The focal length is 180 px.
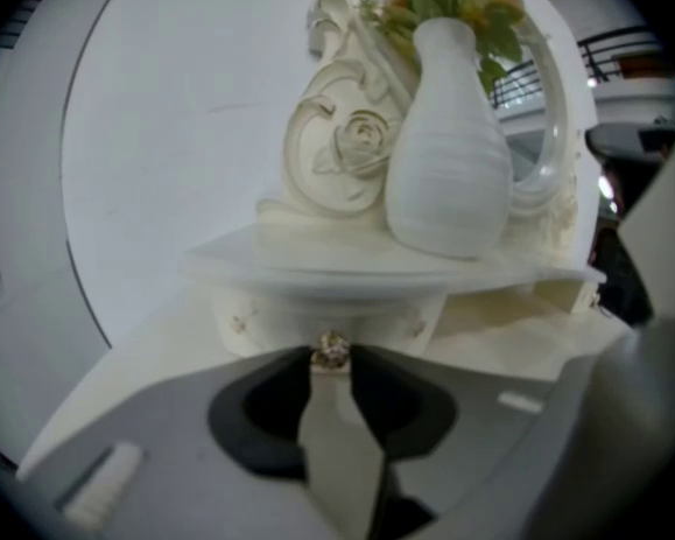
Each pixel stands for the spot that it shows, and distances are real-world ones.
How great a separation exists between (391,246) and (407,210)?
1.15 inches

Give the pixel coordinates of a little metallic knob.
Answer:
(329, 348)

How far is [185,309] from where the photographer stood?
18.0 cm

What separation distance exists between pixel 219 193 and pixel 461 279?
0.283 m

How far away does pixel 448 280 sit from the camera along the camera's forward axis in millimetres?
85

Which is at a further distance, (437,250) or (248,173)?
(248,173)

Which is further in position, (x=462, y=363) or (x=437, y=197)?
(x=462, y=363)

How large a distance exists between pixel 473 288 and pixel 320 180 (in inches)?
6.61

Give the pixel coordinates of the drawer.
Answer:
(293, 315)

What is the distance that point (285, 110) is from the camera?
0.552 feet

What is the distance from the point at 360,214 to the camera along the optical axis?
0.629ft

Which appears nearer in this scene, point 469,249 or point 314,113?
point 469,249

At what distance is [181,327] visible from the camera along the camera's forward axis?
0.156 meters

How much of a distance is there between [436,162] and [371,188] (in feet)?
0.310

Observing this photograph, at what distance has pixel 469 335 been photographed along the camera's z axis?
170 millimetres

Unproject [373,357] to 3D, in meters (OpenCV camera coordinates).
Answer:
(0.018, 0.044, 0.084)

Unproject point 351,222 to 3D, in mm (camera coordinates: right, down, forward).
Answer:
(16, -54, 194)

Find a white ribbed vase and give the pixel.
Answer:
[445,149]

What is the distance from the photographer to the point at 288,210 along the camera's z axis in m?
0.188

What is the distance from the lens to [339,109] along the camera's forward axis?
5.70 inches
